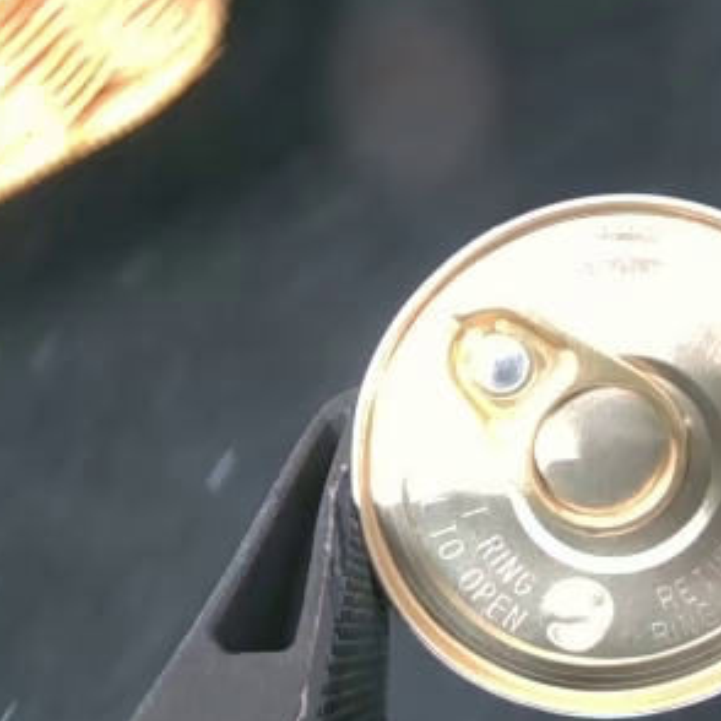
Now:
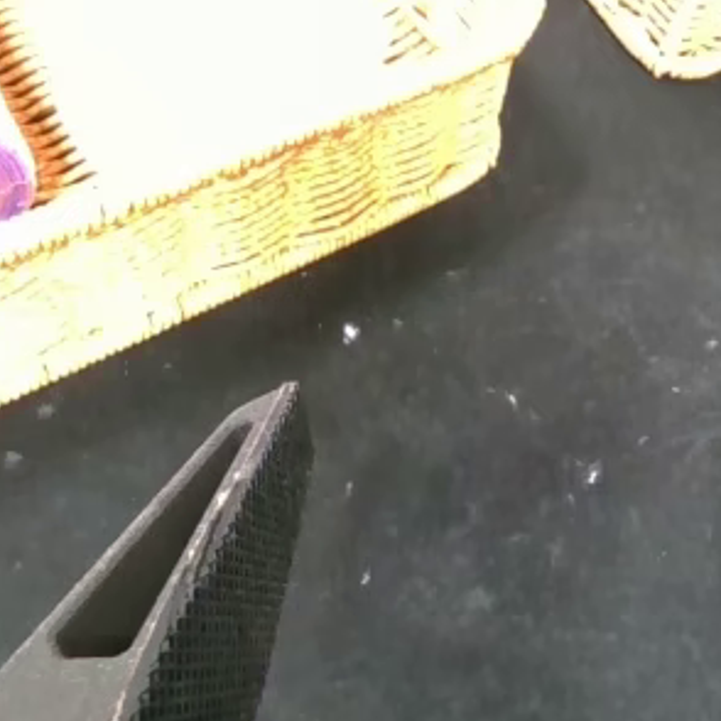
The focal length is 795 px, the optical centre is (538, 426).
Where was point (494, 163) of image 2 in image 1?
[202, 66]
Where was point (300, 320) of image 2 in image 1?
out of view
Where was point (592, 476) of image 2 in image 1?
hidden
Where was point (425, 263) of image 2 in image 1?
[83, 254]
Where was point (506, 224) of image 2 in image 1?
[222, 180]
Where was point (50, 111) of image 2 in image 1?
out of view
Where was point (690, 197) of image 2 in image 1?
[539, 130]
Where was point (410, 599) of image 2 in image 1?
out of view
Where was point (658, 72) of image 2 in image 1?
out of view
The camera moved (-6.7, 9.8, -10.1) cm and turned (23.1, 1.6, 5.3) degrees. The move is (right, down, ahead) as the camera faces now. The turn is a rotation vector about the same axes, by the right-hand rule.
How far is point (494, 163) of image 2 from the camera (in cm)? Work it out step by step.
Match in image 1: (202, 66)
Lens distortion: small
Without the rotation = (202, 66) rotated by (-23.1, -1.6, -5.3) degrees = (189, 436)
Parallax in x = 189 − 494 = -305 px
Pixels from centre = 189 − 538 = -349 px
Depth = (focal length × move right − pixels from centre × move ahead) ÷ parallax = (795 × (-6.7) − (-349) × (-10.1)) ÷ (-305) = (-5326.5 − 3524.9) ÷ (-305) = -8851.4 ÷ (-305) = 29.0 cm
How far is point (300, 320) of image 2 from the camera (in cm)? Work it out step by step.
Match in image 1: out of view, so can't triangulate
Estimated depth ≈ 25.6 cm
